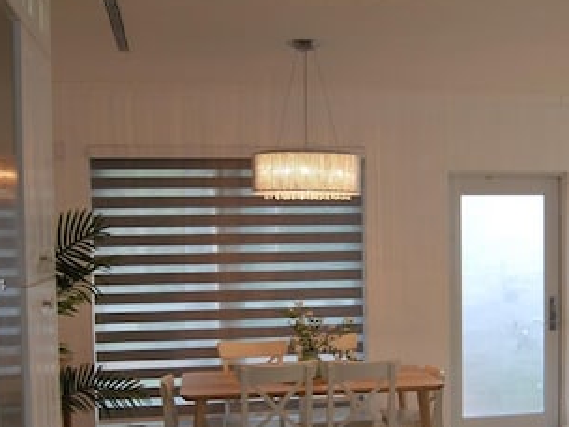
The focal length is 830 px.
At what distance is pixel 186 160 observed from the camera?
5.90 metres

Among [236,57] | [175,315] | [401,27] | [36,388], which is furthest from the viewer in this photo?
[175,315]

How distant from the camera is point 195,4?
3.89 meters

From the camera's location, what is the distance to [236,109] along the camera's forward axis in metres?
5.90

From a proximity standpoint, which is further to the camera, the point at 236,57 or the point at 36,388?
the point at 236,57

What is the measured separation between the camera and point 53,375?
9.37ft

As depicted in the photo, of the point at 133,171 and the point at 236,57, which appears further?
the point at 133,171

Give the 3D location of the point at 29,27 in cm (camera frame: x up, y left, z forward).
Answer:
(55, 75, 260)

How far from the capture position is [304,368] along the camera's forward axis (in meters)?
4.30

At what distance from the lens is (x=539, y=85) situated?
5.70 meters

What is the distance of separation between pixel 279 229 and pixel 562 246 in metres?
2.17

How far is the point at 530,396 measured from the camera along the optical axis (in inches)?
243

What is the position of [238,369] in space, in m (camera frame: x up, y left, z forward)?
(-0.81, 0.23, 4.24)

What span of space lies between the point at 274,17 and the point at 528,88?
2.49 meters

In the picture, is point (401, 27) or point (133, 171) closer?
point (401, 27)

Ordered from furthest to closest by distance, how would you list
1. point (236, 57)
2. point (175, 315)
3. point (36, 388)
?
point (175, 315) > point (236, 57) > point (36, 388)

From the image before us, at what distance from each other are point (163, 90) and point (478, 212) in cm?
244

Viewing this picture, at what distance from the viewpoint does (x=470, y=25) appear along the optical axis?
13.6 feet

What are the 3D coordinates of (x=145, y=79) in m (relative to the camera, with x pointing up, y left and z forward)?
(0.87, 0.91, 5.68)

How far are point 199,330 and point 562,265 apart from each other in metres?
2.78

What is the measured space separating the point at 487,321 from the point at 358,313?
1004mm

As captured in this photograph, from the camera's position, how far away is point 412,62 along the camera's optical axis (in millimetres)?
5016

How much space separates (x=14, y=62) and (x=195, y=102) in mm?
3517
